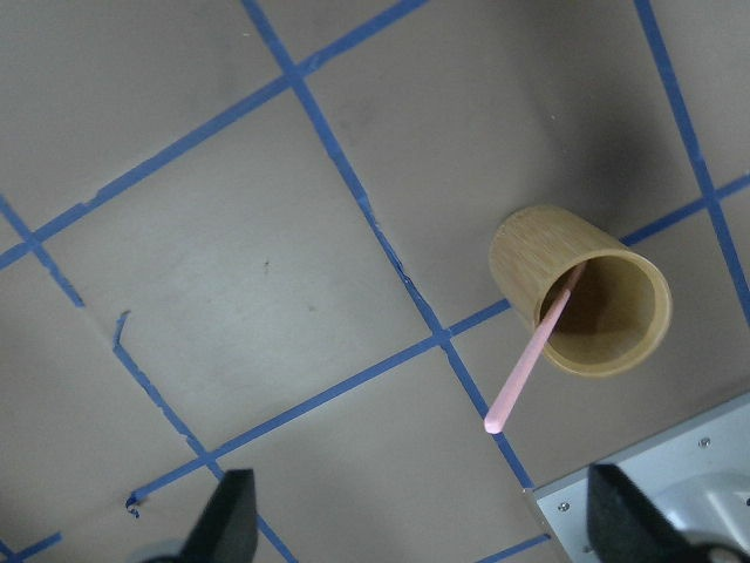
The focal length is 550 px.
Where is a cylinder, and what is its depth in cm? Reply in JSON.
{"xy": [613, 323], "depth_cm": 36.5}
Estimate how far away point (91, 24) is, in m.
0.378
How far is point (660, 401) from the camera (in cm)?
48.8
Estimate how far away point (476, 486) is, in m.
0.517
